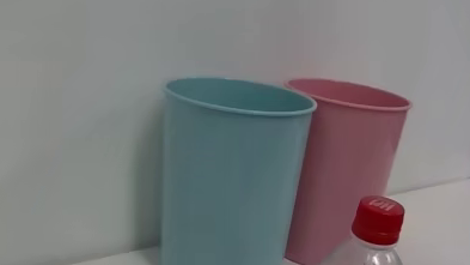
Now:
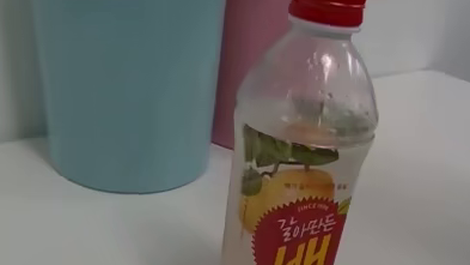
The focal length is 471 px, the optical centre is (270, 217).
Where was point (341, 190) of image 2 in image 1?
out of view
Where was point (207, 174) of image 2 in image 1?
out of view
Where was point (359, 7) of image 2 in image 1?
[396, 233]
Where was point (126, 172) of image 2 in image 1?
out of view
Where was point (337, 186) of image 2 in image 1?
out of view
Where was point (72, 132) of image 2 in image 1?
[183, 256]
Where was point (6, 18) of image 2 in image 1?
[140, 166]
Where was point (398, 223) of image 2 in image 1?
out of view
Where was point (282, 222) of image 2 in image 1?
out of view
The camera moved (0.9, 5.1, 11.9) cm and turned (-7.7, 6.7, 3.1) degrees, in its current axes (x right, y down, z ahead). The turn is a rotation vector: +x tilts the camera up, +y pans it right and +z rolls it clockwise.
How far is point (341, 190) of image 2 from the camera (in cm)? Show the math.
In image 1: out of view, so can't triangulate
Depth by eye ≈ 21.9 cm
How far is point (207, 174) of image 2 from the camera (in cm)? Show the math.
In image 1: out of view, so can't triangulate
Depth by eye ≈ 46.9 cm
